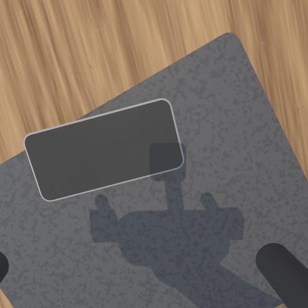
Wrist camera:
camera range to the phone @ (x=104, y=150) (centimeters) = 29.6
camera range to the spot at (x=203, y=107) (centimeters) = 30.4
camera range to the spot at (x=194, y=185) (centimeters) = 31.8
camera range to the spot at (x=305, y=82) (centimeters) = 30.7
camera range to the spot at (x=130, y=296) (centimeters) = 33.6
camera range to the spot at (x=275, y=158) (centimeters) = 31.8
